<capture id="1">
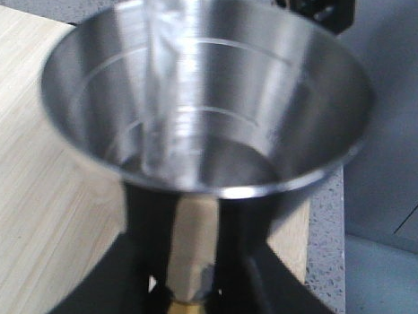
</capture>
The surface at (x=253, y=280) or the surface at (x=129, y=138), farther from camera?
the surface at (x=129, y=138)

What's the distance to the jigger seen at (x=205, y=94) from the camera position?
About 13.6 cm from the camera.

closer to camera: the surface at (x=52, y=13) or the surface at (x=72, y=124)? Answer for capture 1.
It looks like the surface at (x=72, y=124) is nearer.

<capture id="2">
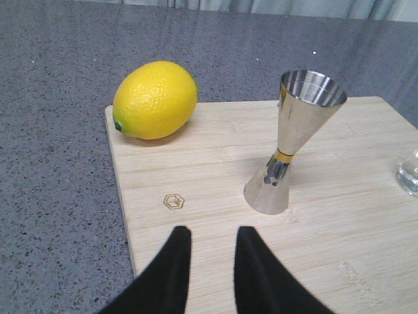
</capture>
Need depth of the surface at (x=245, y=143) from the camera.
Maybe 37.4 cm.

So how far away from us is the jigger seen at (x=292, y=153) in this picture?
Around 27.6 cm.

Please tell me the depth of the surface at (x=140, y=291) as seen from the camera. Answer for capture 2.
Looks like 7.7 cm.

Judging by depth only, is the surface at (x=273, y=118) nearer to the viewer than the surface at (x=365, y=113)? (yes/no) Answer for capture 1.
no

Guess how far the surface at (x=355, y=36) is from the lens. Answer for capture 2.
Depth: 72.6 cm.

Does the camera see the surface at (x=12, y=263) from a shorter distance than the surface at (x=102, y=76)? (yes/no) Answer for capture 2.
yes

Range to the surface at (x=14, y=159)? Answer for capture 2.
Around 32.8 cm.

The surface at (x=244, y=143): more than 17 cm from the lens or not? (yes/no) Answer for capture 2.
yes

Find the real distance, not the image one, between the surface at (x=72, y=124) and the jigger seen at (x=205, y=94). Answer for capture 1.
Around 4.7 cm, point to point.

